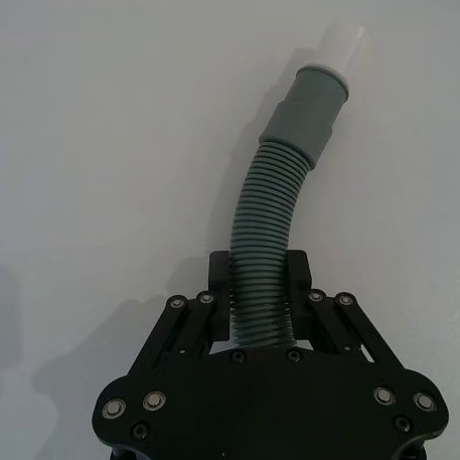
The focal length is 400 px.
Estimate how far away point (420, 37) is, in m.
0.176
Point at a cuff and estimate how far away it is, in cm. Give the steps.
Position in the image: (310, 107)
Edge pixels: (284, 99), (333, 125)
Span in the image = √((333 − 284)² + (125 − 99)²) = 55 px
True span ≈ 2.3 cm
Distance from the camera = focal length × true span ÷ span in the image = 400 × 2.3 ÷ 55 = 16.7 cm
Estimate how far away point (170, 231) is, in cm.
15.5
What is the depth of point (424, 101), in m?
0.171
